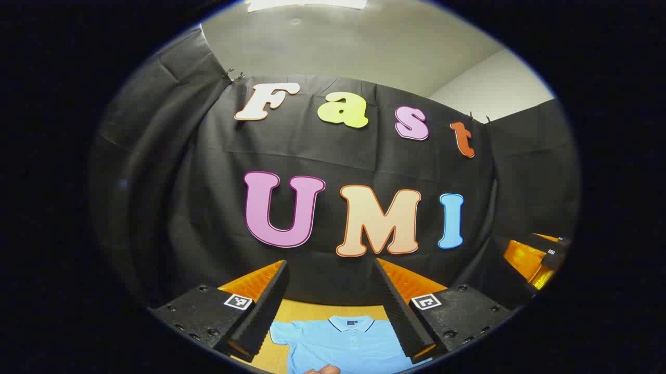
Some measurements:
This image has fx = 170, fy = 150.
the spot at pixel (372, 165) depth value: 0.646 m.
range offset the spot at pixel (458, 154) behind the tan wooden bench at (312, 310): 0.159 m.
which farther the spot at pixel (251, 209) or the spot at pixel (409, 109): The spot at pixel (409, 109).
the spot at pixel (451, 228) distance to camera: 0.575 m.
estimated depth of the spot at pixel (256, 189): 0.582 m.
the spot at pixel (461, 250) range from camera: 0.567 m.
